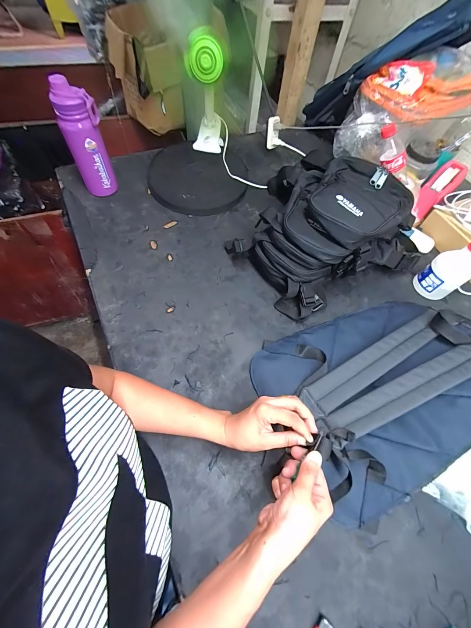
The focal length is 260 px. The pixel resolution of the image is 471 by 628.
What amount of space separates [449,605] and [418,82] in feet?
3.391

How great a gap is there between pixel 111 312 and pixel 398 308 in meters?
0.638

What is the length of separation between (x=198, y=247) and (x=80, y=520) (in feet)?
1.789

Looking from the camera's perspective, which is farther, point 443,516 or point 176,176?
point 176,176

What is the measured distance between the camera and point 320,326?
1.838 feet

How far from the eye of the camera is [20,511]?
6.65 inches

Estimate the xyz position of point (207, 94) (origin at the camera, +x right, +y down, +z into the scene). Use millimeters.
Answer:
(-123, -949, 1117)

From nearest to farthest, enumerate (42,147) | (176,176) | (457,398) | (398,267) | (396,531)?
(396,531) < (457,398) < (398,267) < (176,176) < (42,147)

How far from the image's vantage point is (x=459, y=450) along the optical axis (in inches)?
16.52

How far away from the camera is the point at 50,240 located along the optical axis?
3.029ft

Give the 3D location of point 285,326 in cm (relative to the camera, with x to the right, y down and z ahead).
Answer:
(10.8, 2.8, 55.7)

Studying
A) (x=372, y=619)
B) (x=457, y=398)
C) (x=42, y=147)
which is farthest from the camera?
(x=42, y=147)

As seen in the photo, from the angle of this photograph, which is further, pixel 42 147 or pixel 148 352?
pixel 42 147

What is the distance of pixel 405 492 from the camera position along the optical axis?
40.6 cm

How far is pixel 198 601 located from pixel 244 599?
4.9 centimetres

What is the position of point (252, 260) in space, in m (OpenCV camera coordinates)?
(0.042, -0.129, 0.626)

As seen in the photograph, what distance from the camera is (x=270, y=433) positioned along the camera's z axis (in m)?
0.350

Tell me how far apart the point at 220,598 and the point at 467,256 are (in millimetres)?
702

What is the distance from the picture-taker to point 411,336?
0.516 metres

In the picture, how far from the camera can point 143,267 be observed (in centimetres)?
59.9

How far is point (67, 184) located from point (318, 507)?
889 millimetres

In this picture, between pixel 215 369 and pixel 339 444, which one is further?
pixel 215 369

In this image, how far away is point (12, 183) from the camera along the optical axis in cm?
103.2
